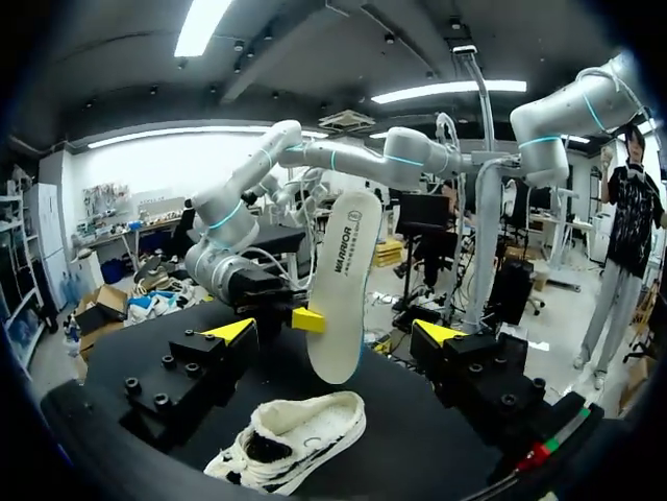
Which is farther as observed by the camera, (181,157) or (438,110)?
(438,110)

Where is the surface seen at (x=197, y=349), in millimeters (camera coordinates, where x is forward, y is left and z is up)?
(61, 50, -38)

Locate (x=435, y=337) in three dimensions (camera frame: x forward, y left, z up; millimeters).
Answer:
(82, -43, -40)

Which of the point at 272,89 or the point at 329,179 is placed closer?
the point at 272,89

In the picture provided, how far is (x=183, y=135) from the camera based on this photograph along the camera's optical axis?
326.3cm

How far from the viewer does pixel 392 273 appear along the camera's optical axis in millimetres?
2604

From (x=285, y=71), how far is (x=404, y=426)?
456.6 cm

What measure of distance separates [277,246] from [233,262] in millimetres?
1085

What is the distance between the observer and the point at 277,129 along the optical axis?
2.040 feet

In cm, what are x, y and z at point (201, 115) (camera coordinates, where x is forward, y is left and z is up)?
(316.9, 261.6, 252.4)

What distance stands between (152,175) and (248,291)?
4.538 metres

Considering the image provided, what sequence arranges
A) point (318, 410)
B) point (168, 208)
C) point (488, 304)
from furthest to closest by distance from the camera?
point (168, 208) → point (488, 304) → point (318, 410)

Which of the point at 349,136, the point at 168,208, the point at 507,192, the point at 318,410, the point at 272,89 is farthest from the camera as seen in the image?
the point at 349,136

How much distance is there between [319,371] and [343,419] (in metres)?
0.092

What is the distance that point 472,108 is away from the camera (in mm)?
3411

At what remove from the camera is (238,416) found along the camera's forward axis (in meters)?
0.249

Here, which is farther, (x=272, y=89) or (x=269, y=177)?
(x=272, y=89)

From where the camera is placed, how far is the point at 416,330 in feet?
0.326

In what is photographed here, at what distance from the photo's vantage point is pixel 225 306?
59.4 cm

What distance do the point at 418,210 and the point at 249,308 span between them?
1491 millimetres

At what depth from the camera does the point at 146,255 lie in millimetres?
2756

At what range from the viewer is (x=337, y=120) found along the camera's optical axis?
14.895ft

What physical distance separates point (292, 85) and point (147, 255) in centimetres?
430.7
